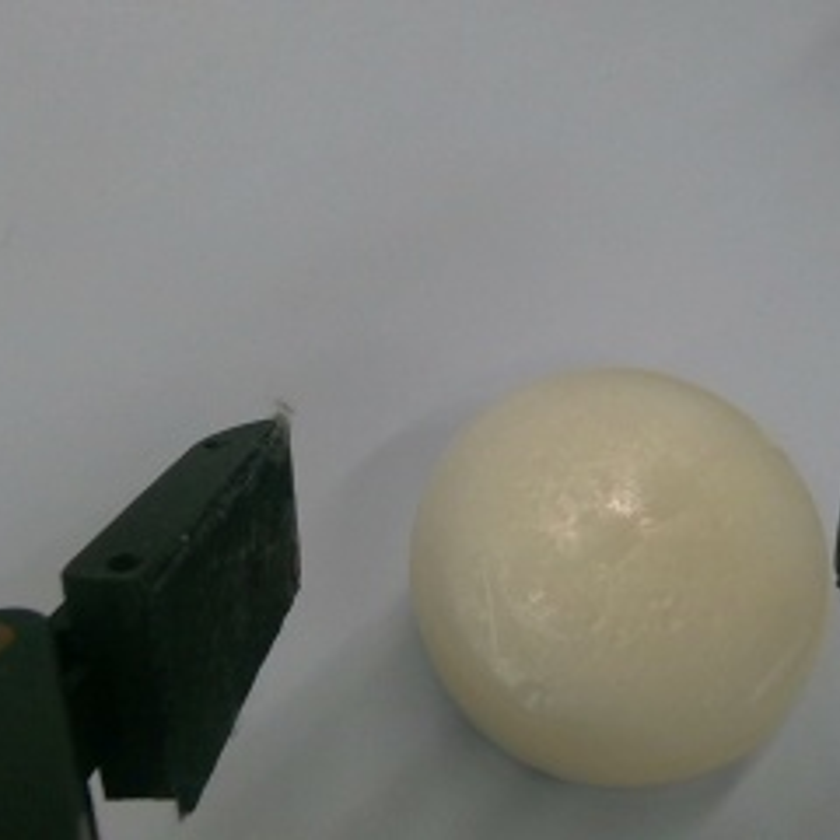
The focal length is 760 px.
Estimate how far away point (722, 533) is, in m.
0.11
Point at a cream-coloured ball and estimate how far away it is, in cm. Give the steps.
Pixel: (617, 572)
Edge pixels: (411, 577), (827, 577)
Span in pixels = 827 - 411 = 416 px
Physical span: about 6.3 cm
Depth = focal length * physical span / span in pixels = 760 * 6.3 / 416 = 11.5 cm
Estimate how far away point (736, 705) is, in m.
0.11
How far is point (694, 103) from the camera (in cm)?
22.0
